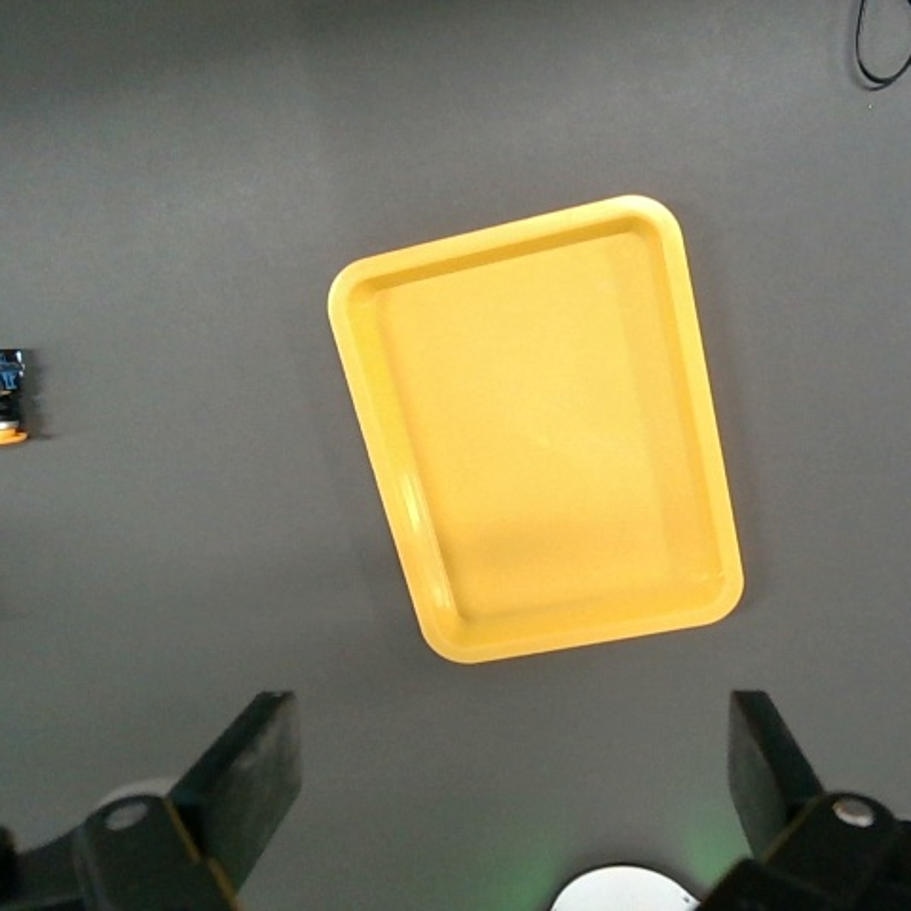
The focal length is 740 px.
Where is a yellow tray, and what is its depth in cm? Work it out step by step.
Pixel: (524, 355)
Endpoints: (495, 228), (584, 644)
Size in the image = √((584 - 495)² + (644 - 228)²) = 425 px
True size ≈ 33.2 cm
Depth = focal length × true size / size in the image = 740 × 33.2 / 425 = 57.8 cm
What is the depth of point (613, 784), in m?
0.662
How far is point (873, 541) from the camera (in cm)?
58.5
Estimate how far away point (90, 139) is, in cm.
56.2
